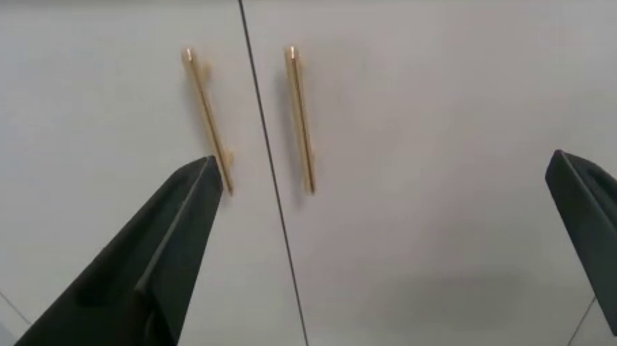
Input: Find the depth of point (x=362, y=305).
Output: Close to 0.585 m.
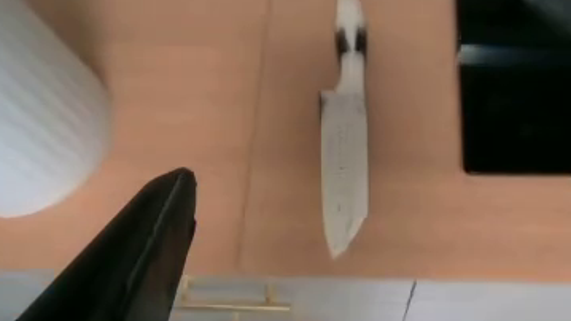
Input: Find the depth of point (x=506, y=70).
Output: Close to 0.491 m.
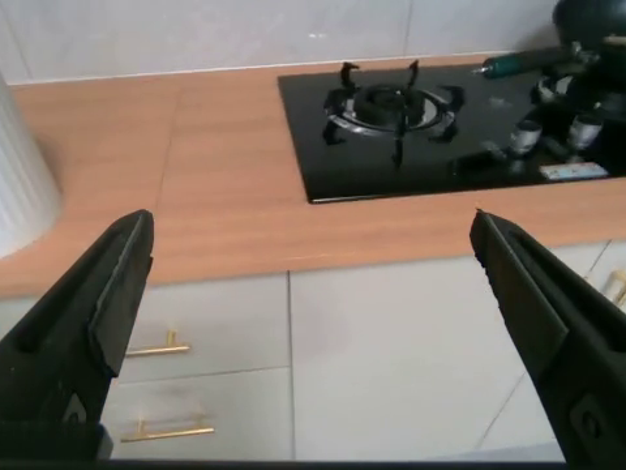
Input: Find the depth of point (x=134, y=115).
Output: Close to 0.709 m.
